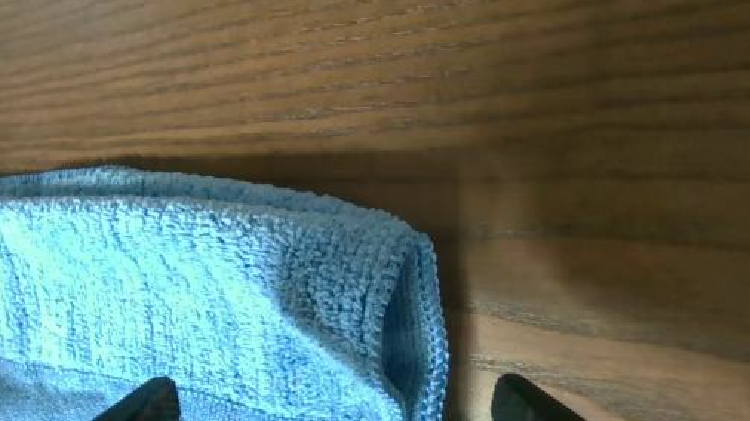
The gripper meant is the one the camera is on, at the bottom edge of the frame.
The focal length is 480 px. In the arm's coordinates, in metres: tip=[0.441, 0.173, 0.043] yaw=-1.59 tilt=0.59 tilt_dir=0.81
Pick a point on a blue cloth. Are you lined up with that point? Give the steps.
Blue cloth: at (61, 283)
Going straight down, the gripper lands at: (386, 364)
Gap right in the image: about -0.132 m
Gap up in the image: about 0.010 m
Image right, in the arm's axes = (cos(yaw), sin(yaw)) = (cos(-1.59), sin(-1.59)) = (-0.019, -1.000)
Image up, in the arm's axes = (-sin(yaw), cos(yaw)) = (1.000, -0.019)
Move = gap right * image right + gap up * image up = -0.132 * (-0.019, -1.000) + 0.010 * (1.000, -0.019) = (0.013, 0.132) m
Target = tip + move = (0.441, 0.173) + (0.013, 0.132) = (0.454, 0.305) m
Length of the move = sqrt(0.013^2 + 0.132^2) = 0.133 m
Lined up (within 0.02 m)? 0.133 >= 0.02, so no
